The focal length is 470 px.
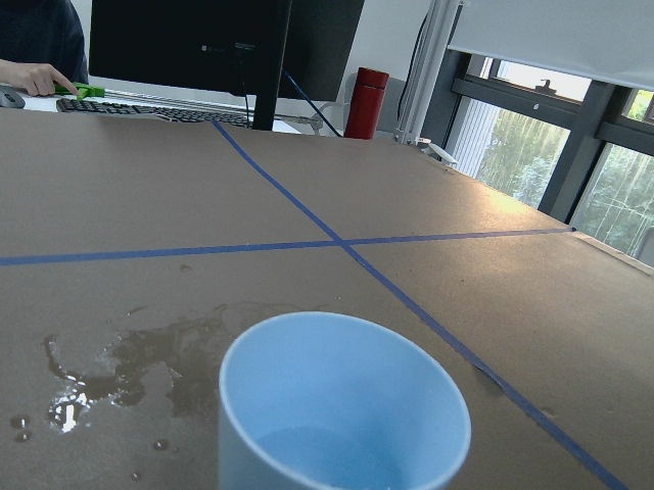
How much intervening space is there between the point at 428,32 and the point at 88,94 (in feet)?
2.702

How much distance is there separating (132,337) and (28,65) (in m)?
1.047

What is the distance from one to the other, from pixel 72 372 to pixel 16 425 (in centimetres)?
3.7

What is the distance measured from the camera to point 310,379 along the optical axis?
0.575 ft

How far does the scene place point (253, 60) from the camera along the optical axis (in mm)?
883

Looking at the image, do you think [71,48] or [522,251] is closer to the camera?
[522,251]

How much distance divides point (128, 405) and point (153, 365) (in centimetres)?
3.0

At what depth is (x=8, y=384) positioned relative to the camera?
221 millimetres

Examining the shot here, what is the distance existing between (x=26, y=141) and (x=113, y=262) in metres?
0.278

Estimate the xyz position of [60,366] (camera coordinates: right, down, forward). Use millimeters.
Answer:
(-135, 63, 238)

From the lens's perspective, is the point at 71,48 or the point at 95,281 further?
the point at 71,48

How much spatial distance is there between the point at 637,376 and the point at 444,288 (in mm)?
155

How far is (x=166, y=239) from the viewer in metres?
0.382

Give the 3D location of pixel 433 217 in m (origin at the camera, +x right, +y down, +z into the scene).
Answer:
(0.129, -0.031, 0.574)

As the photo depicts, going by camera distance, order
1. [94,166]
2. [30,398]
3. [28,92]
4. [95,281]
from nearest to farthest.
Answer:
[30,398] → [95,281] → [94,166] → [28,92]

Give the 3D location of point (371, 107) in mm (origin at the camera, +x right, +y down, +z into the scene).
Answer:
(88, -271, 942)

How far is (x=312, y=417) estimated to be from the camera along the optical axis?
7.12 inches

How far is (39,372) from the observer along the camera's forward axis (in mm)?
232

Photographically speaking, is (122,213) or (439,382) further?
(122,213)

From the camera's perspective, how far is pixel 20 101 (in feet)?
3.043

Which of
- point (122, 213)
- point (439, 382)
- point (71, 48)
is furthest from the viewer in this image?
point (71, 48)

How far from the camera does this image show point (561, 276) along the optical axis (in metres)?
0.494

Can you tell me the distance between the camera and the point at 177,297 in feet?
1.027
